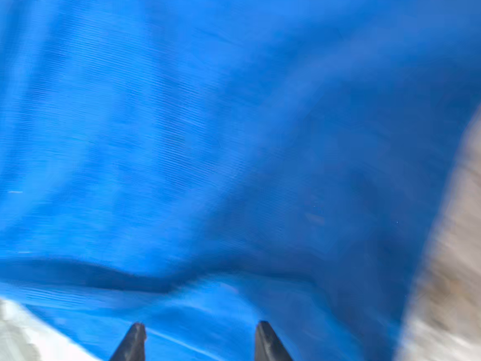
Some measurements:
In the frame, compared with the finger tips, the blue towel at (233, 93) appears higher.
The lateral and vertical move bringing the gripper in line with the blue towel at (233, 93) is 2 centimeters to the right and 6 centimeters up.
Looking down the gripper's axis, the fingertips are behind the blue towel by 6 centimeters.
